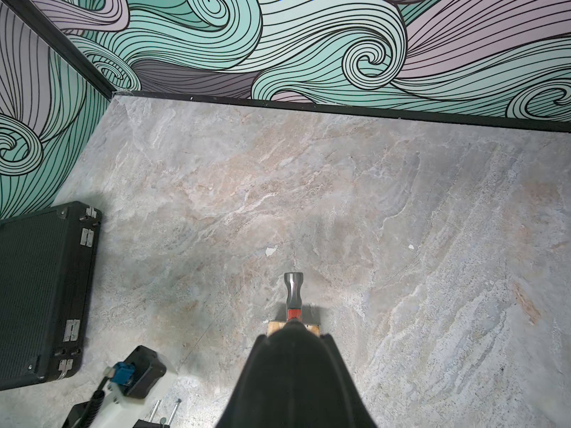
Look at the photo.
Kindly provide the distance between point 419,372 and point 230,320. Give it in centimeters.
It comes to 30.3 cm.

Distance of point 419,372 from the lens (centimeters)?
I'd say 35.1 cm.

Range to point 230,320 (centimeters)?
41.9 cm or so.

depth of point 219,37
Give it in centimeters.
The camera is 49.2 cm from point 219,37.

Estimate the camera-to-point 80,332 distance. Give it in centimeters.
The depth is 44.4 cm.

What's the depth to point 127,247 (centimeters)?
Point 127,247 sits about 50.5 cm away.

